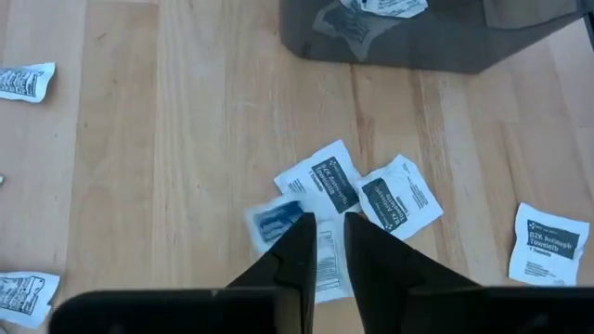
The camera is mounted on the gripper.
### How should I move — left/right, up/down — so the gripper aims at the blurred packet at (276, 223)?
Left by 26 millimetres, down by 42 millimetres.

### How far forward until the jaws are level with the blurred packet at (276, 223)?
73 millimetres.

